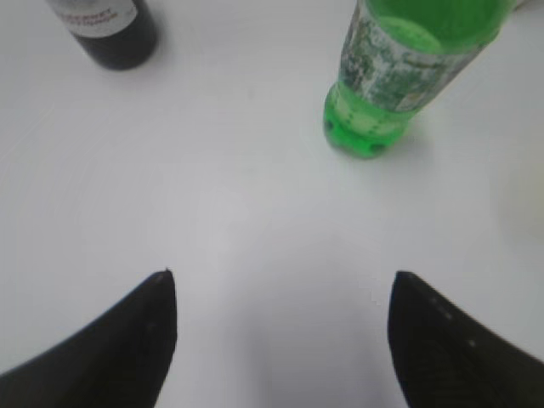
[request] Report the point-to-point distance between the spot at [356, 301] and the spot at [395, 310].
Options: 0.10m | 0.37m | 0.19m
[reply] 0.19m
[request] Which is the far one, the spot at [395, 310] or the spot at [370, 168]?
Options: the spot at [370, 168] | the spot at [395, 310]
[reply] the spot at [370, 168]
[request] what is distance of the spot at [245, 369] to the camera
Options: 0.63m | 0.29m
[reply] 0.29m
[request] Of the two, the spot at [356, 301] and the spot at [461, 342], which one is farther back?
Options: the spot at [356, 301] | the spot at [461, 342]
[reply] the spot at [356, 301]
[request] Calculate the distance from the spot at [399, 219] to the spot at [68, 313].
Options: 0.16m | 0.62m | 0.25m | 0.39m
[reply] 0.25m
